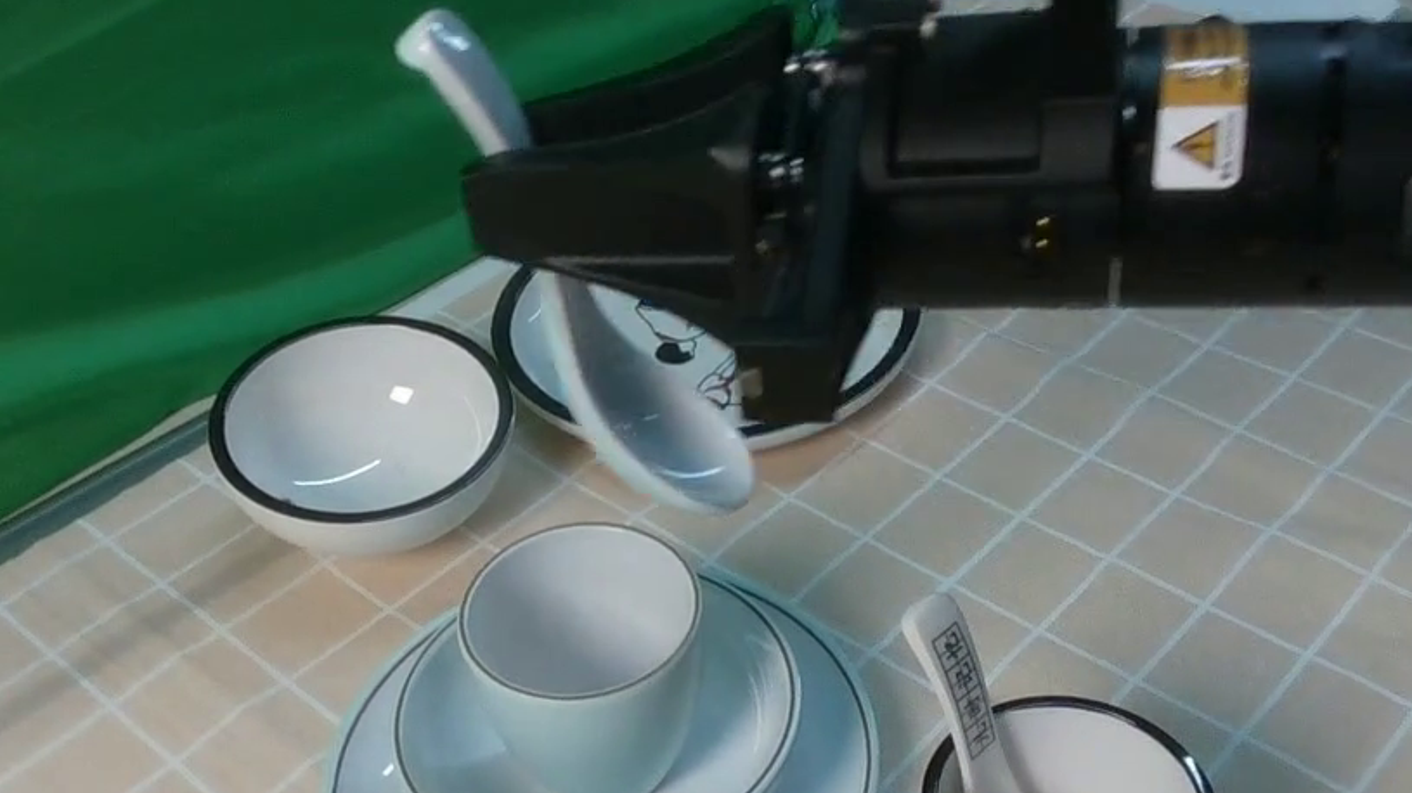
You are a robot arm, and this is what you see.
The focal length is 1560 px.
depth order the cup near (x=579, y=648) vs the black-rimmed bowl near (x=364, y=430) - farther: the black-rimmed bowl
the black-rimmed bowl near (x=364, y=430) - width: 0.111 m
direct distance the cup near (x=579, y=648)–the black-rimmed bowl near (x=364, y=430): 0.186 m
